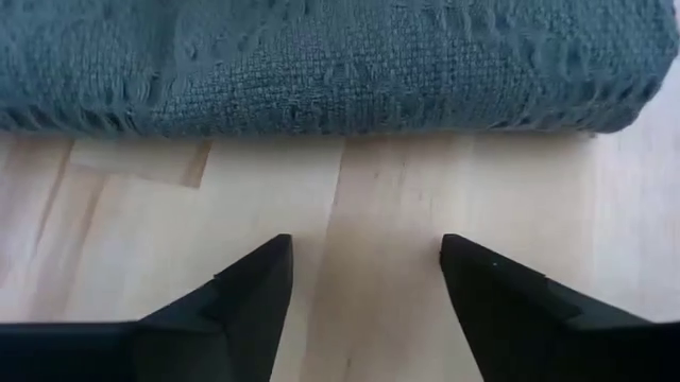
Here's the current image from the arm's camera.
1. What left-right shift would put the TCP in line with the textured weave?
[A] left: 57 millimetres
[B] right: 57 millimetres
[A] left: 57 millimetres
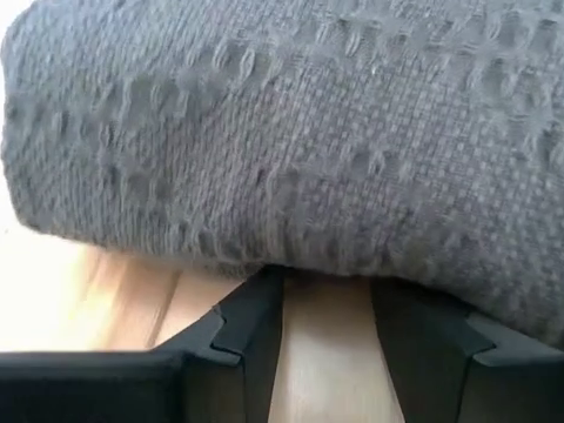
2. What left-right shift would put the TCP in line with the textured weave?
right: 12 millimetres
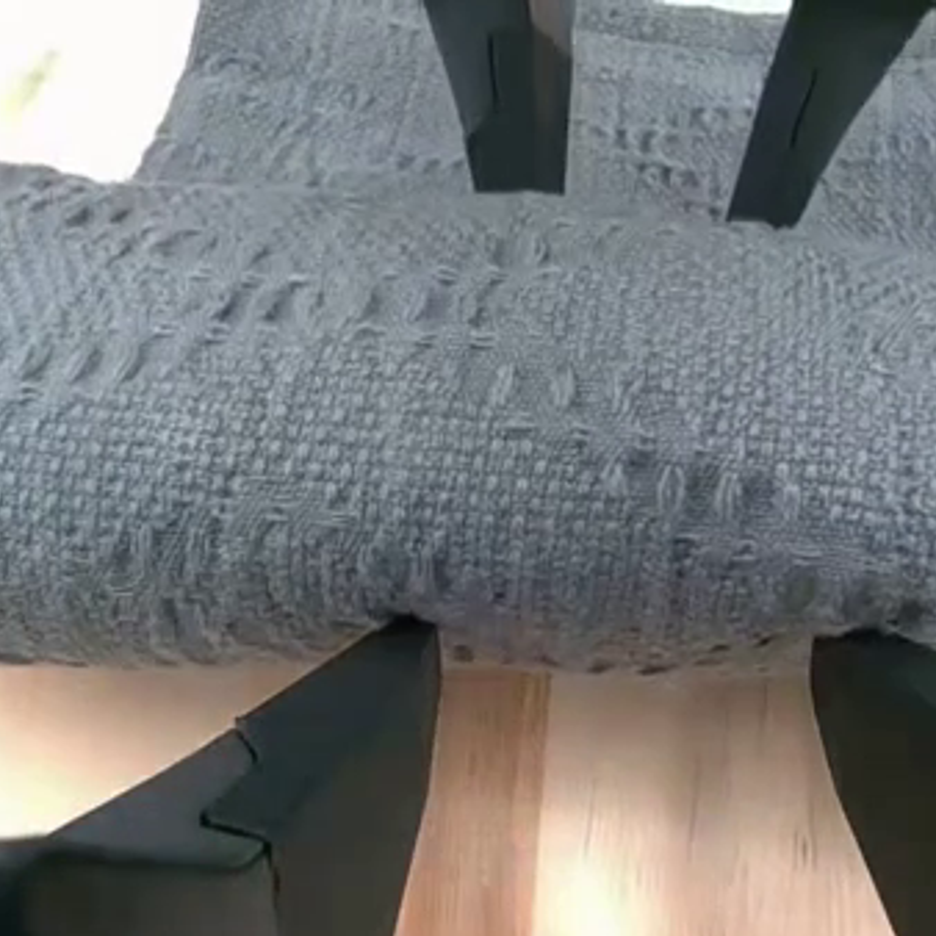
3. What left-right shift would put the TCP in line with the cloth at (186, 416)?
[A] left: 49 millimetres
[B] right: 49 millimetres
[A] left: 49 millimetres
